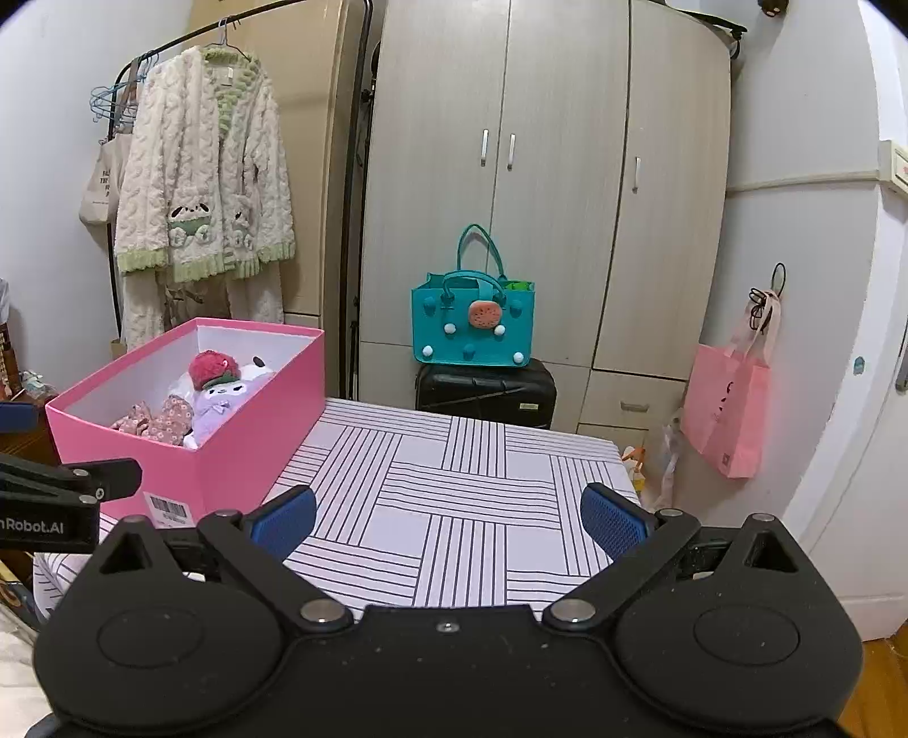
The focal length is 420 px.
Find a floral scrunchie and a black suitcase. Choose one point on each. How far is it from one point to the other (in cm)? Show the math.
Floral scrunchie: at (162, 423), depth ≈ 35.2 cm
Black suitcase: at (486, 392), depth ≈ 101.5 cm
Difference in the image plane ≈ 37.8 cm
Depth difference = 101.5 - 35.2 = 66.3 cm
Distance = √(difference in the image plane² + depth difference²) = √(37.8² + 66.3²) = 76.3 cm
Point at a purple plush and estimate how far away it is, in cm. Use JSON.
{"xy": [219, 406], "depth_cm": 36.8}
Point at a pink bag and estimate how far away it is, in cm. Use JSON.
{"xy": [730, 409], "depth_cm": 81.5}
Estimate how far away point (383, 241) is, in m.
1.094
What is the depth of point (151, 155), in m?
0.652
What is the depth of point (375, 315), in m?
1.181
